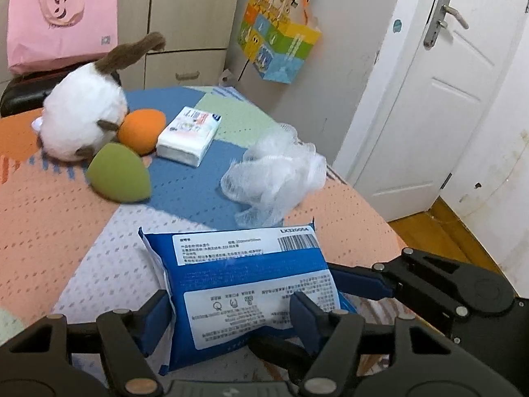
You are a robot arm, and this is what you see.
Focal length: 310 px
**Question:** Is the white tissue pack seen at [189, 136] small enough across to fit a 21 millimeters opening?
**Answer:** No.

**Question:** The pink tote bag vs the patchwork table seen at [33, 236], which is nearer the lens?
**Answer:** The patchwork table.

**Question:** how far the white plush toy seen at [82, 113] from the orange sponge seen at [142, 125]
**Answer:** 56 millimeters.

